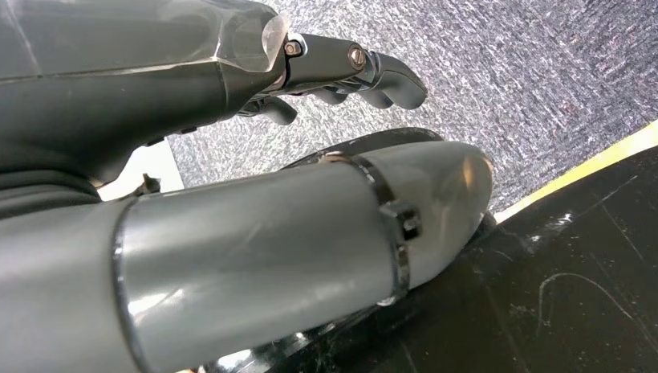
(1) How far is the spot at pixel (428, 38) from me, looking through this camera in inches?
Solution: The z-distance from the camera to the spot at pixel (428, 38) is 26.0 inches.
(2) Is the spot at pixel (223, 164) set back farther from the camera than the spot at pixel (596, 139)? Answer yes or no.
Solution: yes
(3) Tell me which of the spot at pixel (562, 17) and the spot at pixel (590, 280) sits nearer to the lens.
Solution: The nearer to the camera, of the spot at pixel (562, 17) and the spot at pixel (590, 280), is the spot at pixel (590, 280).
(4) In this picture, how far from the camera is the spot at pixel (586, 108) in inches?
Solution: Relative to the camera, the spot at pixel (586, 108) sits at a depth of 19.8 inches.
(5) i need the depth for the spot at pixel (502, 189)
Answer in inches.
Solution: By my estimate, the spot at pixel (502, 189) is 23.0 inches from the camera.
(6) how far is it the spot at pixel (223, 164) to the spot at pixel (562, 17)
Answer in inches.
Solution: The straight-line distance between the spot at pixel (223, 164) and the spot at pixel (562, 17) is 37.7 inches.
